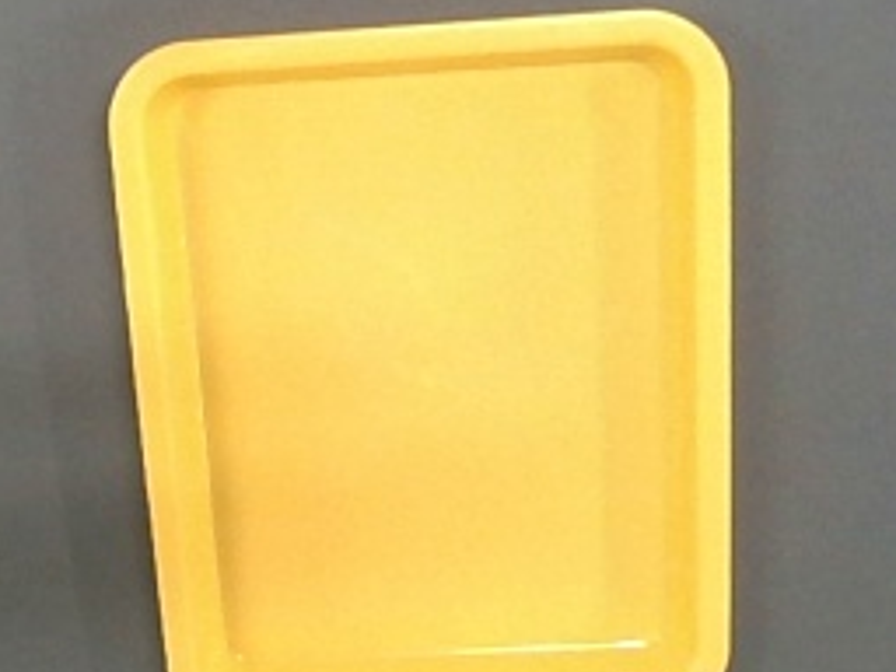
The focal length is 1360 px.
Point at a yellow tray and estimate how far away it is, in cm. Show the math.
Location: (428, 250)
Edges: (138, 395), (725, 359)
Size in the image = √((725 - 138)² + (395 - 359)²) = 588 px
Real size ≈ 26.4 cm
Distance = focal length · real size / size in the image = 1360 · 26.4 / 588 = 61.1 cm
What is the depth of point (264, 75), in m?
0.607
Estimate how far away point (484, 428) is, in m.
0.642
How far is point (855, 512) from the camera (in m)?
0.643
